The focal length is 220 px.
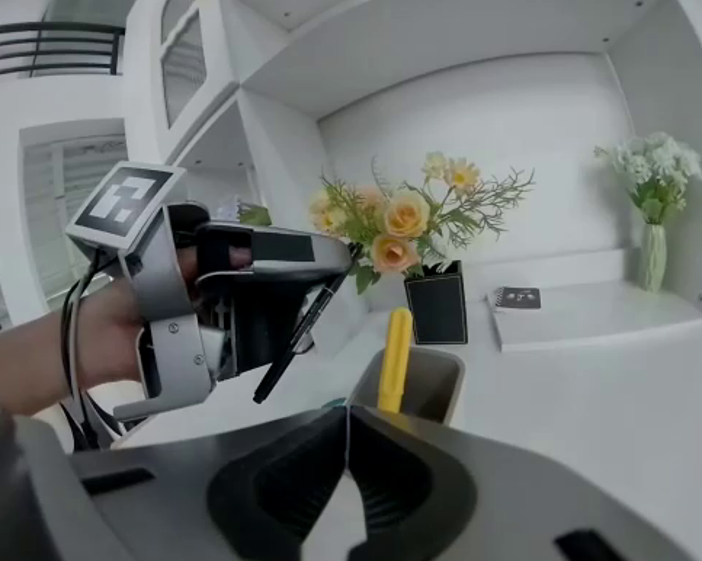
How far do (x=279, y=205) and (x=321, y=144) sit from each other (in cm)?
25.3

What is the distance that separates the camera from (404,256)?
0.653 feet

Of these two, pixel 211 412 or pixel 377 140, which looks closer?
pixel 211 412

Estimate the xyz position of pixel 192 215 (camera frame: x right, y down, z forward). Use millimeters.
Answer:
(-91, -39, 110)

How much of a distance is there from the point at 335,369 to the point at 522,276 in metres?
0.429

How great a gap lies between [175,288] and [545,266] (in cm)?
57.1

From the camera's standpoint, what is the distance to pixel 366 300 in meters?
0.580

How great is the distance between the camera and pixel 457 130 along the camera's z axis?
384 mm

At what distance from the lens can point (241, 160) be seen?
532 millimetres

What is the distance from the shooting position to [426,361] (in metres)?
0.194

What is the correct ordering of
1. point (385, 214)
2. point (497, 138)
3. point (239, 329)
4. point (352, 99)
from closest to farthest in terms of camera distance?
point (239, 329), point (385, 214), point (497, 138), point (352, 99)

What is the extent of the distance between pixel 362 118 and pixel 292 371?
56.4 cm

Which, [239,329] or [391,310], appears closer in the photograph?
[239,329]

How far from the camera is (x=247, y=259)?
0.131 metres

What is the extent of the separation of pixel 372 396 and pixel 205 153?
58.1cm

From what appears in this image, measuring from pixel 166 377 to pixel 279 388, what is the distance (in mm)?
292

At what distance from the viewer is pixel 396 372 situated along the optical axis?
15.4 centimetres

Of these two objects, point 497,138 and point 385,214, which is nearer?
point 385,214

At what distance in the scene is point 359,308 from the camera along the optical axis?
1.761 ft

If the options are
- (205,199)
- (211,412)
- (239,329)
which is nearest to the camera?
(239,329)

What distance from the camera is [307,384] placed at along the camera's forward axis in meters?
0.340

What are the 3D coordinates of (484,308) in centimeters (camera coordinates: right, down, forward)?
(27.6, 5.5, 41.2)

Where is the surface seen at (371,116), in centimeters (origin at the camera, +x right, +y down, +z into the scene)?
(4.6, -37.1, 44.3)
